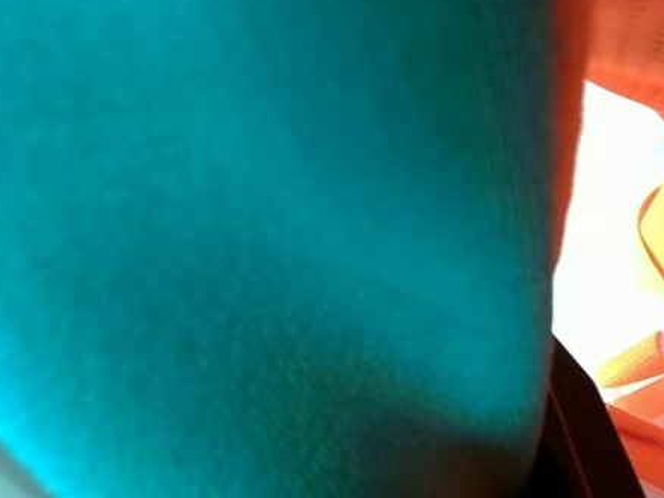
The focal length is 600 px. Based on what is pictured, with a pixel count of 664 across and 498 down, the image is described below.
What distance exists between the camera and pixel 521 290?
0.057 metres

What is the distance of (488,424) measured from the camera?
60 millimetres

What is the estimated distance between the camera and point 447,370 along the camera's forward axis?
0.188 ft

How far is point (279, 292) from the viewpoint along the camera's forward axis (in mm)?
54

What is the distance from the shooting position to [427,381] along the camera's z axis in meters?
0.057

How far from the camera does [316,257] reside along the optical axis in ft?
0.177

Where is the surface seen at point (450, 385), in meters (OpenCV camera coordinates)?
(0.012, 0.013, 0.058)

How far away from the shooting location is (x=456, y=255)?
55mm

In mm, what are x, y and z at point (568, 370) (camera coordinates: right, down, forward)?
(28, 15, 70)

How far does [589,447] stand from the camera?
0.207ft

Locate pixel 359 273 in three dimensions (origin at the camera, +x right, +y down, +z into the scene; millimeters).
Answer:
(3, 2, 55)

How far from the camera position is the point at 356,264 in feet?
0.179
